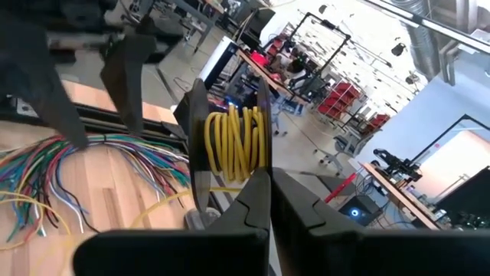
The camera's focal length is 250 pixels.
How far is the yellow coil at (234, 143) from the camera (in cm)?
12.9
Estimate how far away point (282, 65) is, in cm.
344.6
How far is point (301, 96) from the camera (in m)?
3.38
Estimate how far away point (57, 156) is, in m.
0.39
